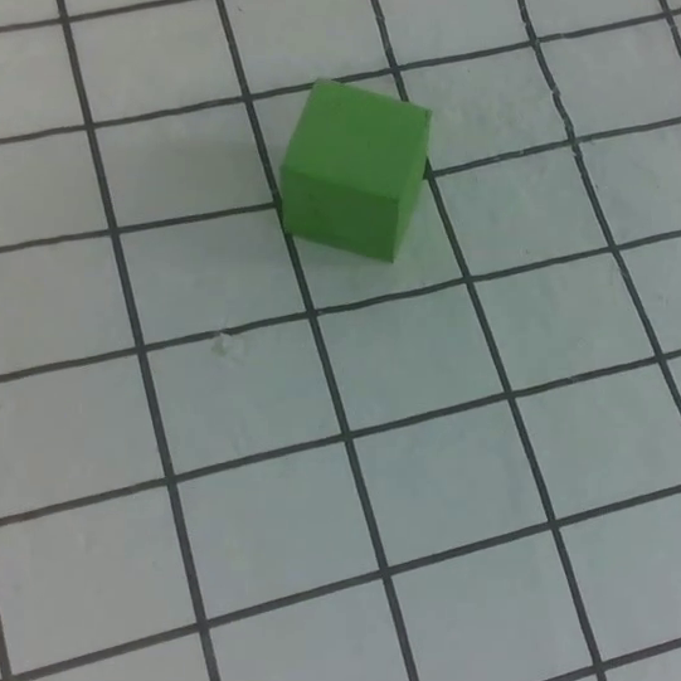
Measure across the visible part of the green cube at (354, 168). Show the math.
True span: about 4.9 cm
Edge pixels: (332, 247), (376, 91)
Span in pixels = sqrt((376 - 332)^2 + (247 - 91)^2) = 162 px
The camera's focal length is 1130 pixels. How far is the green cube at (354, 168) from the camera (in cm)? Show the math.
Distance = focal length * true span / span in pixels = 1130 * 4.9 / 162 = 34.2 cm
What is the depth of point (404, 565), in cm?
32.9
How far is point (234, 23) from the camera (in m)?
0.38
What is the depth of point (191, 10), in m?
0.38
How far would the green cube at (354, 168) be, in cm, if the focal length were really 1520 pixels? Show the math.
Distance = focal length * true span / span in pixels = 1520 * 4.9 / 162 = 46.0 cm
